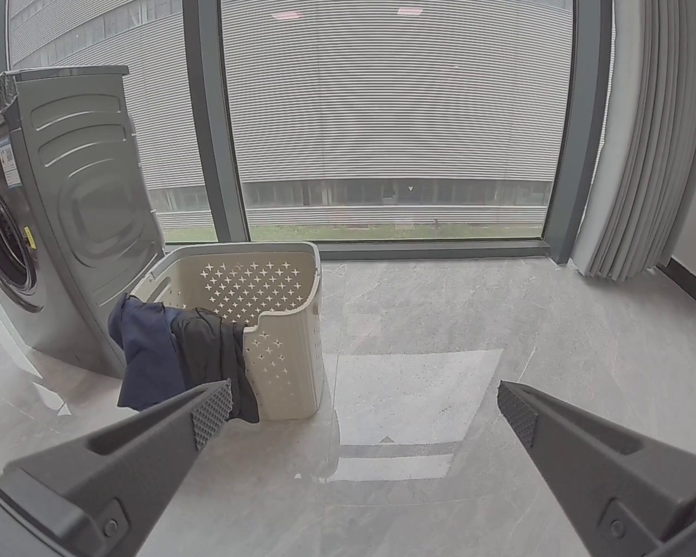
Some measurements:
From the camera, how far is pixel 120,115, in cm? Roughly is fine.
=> The depth is 62 centimetres.
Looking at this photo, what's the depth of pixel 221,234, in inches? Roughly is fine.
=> Depth: 45 inches.
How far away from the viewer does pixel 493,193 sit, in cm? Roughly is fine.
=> The camera is 116 centimetres from pixel 493,193.
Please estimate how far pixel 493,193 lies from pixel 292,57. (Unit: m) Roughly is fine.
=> ~1.01 metres
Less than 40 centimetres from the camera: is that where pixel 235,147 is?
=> no
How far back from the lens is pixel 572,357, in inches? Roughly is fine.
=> Roughly 29 inches.
